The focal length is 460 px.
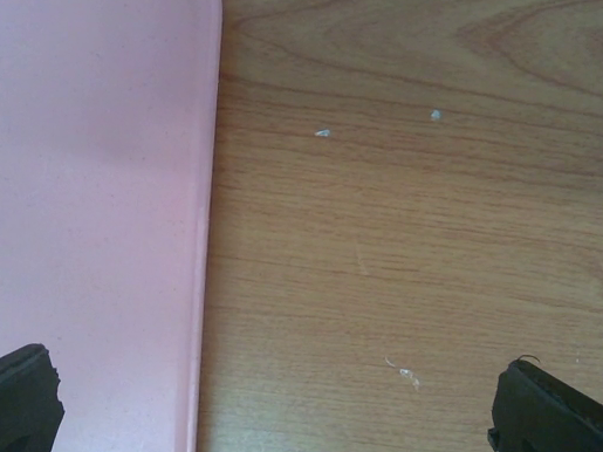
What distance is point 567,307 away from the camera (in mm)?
151

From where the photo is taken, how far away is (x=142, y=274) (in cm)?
15.2

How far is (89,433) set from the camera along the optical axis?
0.517ft

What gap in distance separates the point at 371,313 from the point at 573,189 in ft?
0.243

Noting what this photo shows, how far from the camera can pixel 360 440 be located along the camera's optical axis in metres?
0.157

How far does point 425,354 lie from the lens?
0.154 meters

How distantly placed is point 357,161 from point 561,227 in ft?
0.221

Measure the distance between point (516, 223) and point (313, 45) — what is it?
86 mm

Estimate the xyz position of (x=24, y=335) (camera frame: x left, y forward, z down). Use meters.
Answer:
(0.097, 0.155, 0.039)

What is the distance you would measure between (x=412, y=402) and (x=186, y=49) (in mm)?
137

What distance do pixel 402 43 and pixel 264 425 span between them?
134 millimetres

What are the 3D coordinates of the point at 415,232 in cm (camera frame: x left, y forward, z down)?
(-3.6, 15.0, 0.2)

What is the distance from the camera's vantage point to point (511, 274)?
150mm

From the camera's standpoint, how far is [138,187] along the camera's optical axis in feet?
0.489

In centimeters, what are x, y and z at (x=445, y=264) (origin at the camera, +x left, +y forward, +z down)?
(-4.6, 15.0, 1.2)

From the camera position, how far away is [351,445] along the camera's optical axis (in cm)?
15.8

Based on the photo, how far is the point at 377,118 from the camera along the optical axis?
146mm

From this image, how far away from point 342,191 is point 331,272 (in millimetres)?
27
